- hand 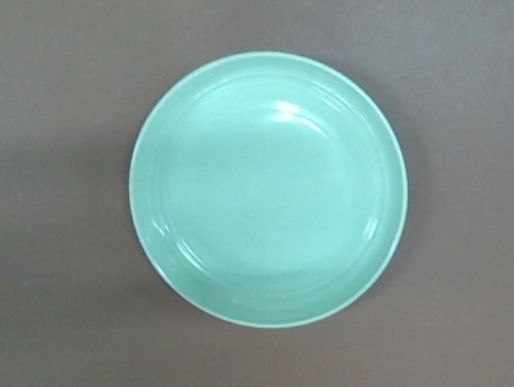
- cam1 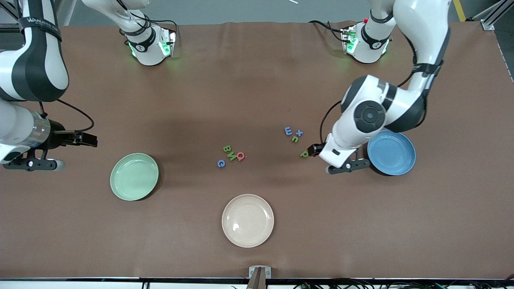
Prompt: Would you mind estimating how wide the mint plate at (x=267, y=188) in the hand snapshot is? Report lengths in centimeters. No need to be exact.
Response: 19 centimetres

